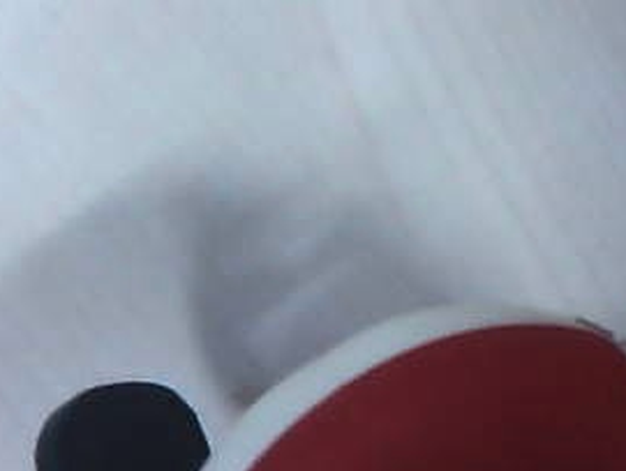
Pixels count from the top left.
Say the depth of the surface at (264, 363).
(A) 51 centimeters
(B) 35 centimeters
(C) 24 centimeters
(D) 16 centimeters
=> (D)
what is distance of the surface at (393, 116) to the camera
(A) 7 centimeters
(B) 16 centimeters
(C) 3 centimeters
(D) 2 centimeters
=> (B)
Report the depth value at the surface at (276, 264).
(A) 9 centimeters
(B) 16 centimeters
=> (B)
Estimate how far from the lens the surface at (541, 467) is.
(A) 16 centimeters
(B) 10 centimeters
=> (B)
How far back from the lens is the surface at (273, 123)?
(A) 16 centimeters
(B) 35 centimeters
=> (A)
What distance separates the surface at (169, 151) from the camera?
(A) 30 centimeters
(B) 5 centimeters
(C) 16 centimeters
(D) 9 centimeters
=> (C)
